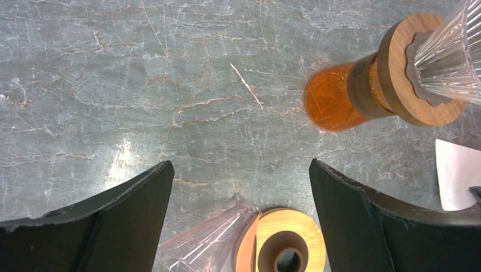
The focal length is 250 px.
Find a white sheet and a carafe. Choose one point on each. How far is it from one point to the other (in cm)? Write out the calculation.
White sheet: pixel (456, 173), depth ~ 41.2 cm
Carafe: pixel (332, 105), depth ~ 28.9 cm
Gap across the image ~ 27.6 cm
Depth gap = 41.2 - 28.9 = 12.3 cm
Distance = sqrt(gap across the image**2 + depth gap**2) = sqrt(27.6**2 + 12.3**2) = 30.2 cm
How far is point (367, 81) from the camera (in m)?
0.23
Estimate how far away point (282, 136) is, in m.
0.32
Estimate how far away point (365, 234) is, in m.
0.08
